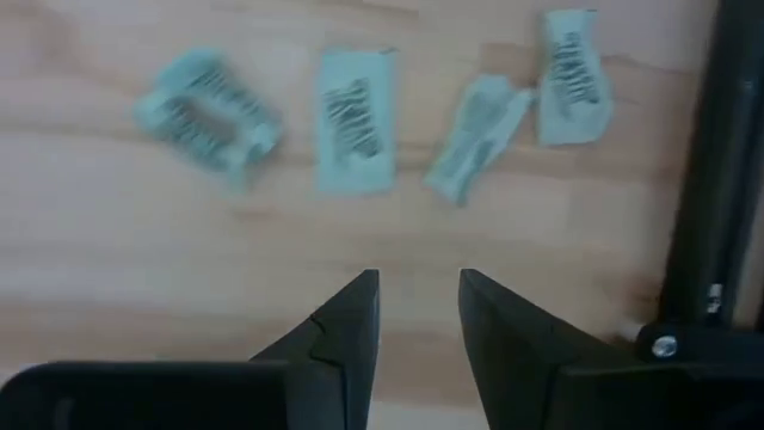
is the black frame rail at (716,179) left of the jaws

no

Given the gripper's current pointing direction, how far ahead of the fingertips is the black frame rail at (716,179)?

Approximately 0.077 meters.

